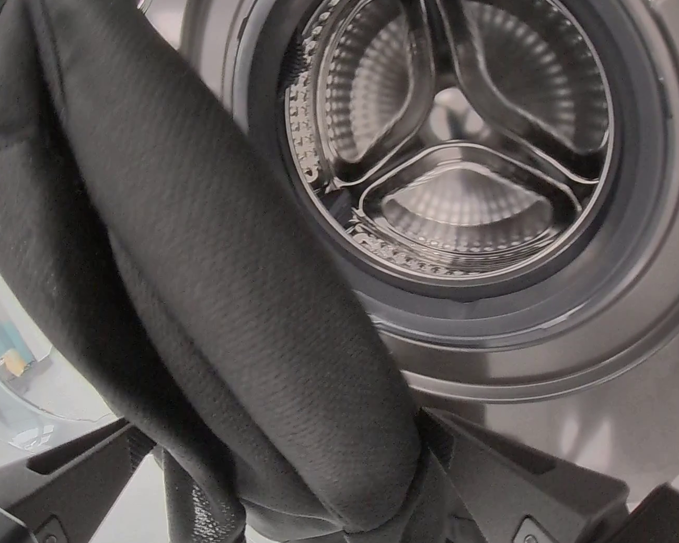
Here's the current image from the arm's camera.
The camera is separated from the spot at pixel (503, 422) by 22.7 cm.
The camera is separated from the spot at pixel (467, 150) by 38.5 cm.
The camera is separated from the spot at pixel (399, 349) by 26.4 cm.
The camera is separated from the spot at pixel (515, 111) by 32.2 cm.
The camera is separated from the spot at pixel (386, 227) by 51.7 cm.
The camera is separated from the spot at pixel (475, 107) by 34.1 cm.
